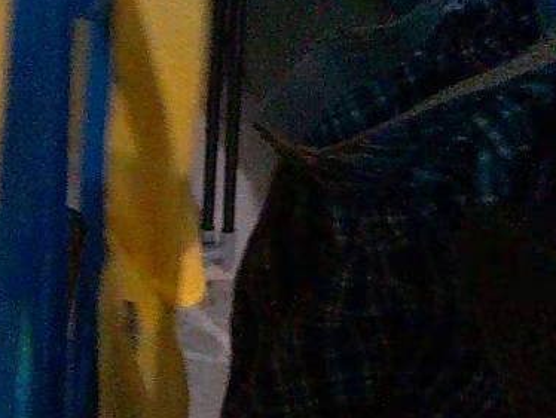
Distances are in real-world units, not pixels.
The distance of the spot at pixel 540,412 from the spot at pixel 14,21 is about 8 cm.
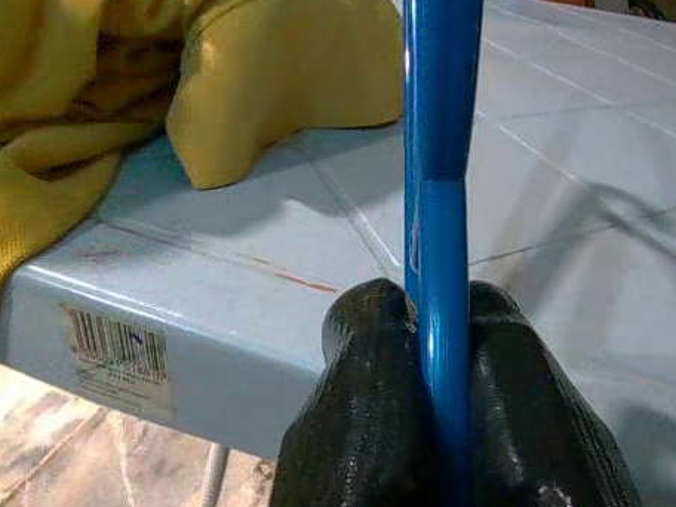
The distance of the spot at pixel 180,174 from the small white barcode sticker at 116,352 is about 8 cm.
